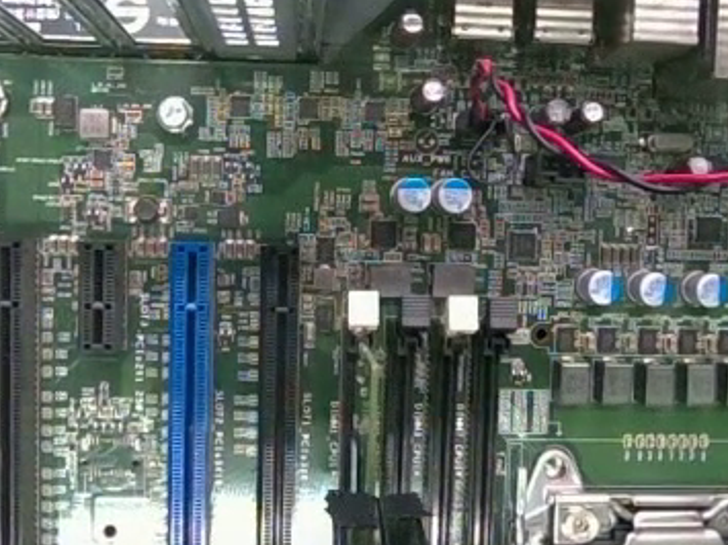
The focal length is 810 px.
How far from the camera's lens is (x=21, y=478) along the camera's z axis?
0.185 meters

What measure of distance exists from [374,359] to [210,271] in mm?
44

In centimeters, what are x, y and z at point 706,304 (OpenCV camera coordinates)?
(8.0, 0.7, 19.1)

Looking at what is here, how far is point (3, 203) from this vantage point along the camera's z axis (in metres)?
0.184

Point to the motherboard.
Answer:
(308,187)

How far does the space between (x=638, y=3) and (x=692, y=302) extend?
73mm

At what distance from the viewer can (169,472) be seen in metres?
0.185

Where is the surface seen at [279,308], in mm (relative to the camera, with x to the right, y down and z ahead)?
(-19, 8, 185)

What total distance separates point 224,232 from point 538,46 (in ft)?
0.273

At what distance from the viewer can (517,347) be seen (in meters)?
0.196

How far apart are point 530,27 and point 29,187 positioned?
11.9 centimetres

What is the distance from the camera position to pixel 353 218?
191 mm

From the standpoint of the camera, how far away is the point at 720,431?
0.201m

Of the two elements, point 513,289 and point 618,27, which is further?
point 513,289

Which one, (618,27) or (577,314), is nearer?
(618,27)

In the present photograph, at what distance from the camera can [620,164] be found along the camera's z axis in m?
0.195

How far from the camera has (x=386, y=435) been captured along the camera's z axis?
193mm
